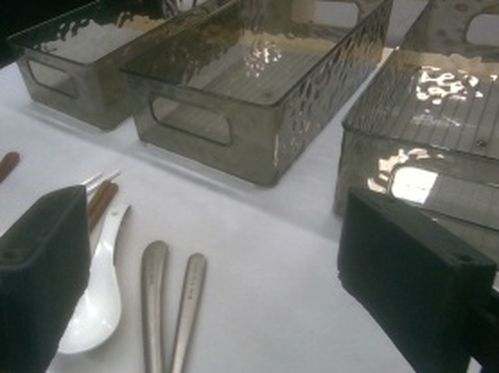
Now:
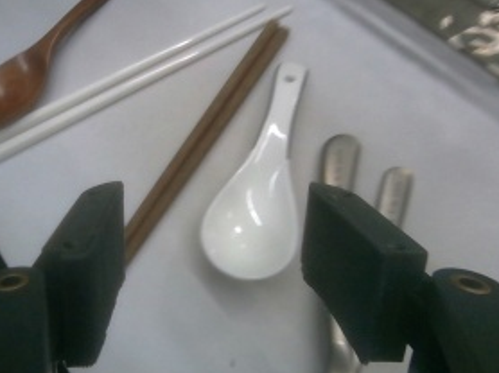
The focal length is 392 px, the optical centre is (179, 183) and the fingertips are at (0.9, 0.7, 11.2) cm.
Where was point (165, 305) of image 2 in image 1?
out of view
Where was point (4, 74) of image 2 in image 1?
out of view
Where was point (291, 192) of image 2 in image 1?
[117, 286]
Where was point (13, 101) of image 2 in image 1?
out of view
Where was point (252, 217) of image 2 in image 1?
[85, 310]
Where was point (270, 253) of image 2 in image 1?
[98, 330]
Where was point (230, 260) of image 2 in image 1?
[68, 344]
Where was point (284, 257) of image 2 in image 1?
[110, 329]
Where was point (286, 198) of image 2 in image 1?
[112, 291]
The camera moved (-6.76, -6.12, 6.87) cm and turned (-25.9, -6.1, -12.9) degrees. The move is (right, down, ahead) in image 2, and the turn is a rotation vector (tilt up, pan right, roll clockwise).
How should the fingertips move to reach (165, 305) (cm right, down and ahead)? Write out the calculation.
Match in image 1: out of view, so can't triangulate
Depth by eye ≈ 18.1 cm
Right of the camera = (x − centre x) × depth ÷ focal length = (165 − 179) × 18.1 ÷ 392 = -0.6 cm
Down from the camera = (y − centre y) × depth ÷ focal length = (305 − 183) × 18.1 ÷ 392 = 5.6 cm
From the fingertips = (right, down, depth) − fingertips = (-0.6, 5.6, 18.1) − (0.9, 0.7, 11.2) = (-1.5, 4.9, 6.9) cm
Would the fingertips close on that exact spot? no
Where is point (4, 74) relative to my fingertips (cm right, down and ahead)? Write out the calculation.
Match in image 1: out of view, so can't triangulate
Depth by eye ≈ 23.2 cm
Right of the camera = (x − centre x) × depth ÷ focal length = (4 − 179) × 23.2 ÷ 392 = -10.4 cm
Down from the camera = (y − centre y) × depth ÷ focal length = (74 − 183) × 23.2 ÷ 392 = -6.5 cm
From the fingertips = (right, down, depth) − fingertips = (-10.4, -6.5, 23.2) − (0.9, 0.7, 11.2) = (-11.3, -7.2, 12.0) cm
Would the fingertips close on that exact spot? no
